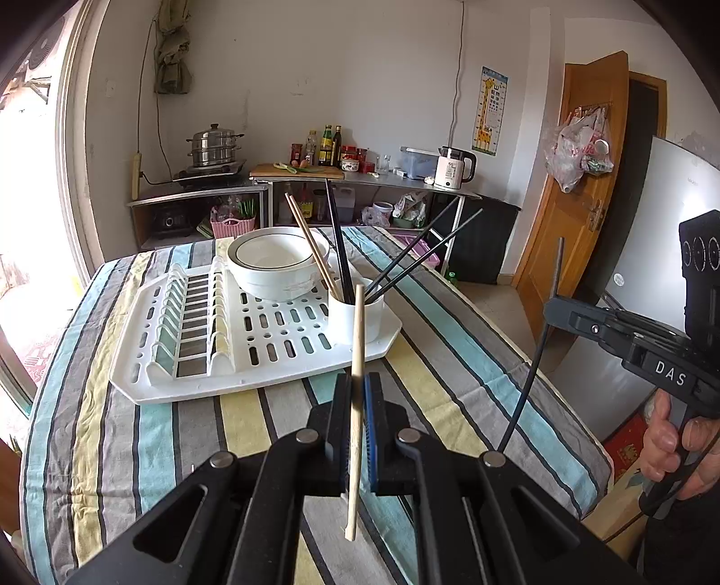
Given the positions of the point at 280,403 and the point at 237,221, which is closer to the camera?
the point at 280,403

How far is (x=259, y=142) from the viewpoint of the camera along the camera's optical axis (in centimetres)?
132.9

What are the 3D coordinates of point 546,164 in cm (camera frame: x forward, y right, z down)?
(134.0, 128.6, -97.5)

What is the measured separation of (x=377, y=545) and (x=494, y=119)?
88.08 inches

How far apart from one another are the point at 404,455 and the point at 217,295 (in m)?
0.385

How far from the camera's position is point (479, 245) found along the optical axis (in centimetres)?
182.6

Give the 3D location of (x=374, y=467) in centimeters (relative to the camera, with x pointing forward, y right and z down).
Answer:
(7.0, 0.5, 4.5)

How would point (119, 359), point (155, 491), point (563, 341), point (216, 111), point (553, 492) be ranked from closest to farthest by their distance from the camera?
1. point (155, 491)
2. point (553, 492)
3. point (119, 359)
4. point (216, 111)
5. point (563, 341)

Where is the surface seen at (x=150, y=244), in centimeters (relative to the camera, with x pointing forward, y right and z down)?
(112.2, -106.3, -33.7)

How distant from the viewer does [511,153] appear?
5.325 ft

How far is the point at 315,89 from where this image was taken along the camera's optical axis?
121.2 centimetres

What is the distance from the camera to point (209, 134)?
0.991 meters

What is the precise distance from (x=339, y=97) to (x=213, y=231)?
104.6cm

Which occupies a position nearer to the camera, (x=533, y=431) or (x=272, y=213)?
(x=533, y=431)

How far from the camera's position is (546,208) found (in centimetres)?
160.7

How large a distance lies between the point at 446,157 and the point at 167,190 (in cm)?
141.4

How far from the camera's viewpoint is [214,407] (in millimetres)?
252

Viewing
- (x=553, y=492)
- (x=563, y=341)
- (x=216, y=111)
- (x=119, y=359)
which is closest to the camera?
(x=553, y=492)

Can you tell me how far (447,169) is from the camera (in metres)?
1.233

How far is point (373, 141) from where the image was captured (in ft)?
4.787

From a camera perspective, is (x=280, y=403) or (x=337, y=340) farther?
(x=337, y=340)

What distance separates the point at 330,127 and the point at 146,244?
120.9 cm

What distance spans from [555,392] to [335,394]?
375 millimetres
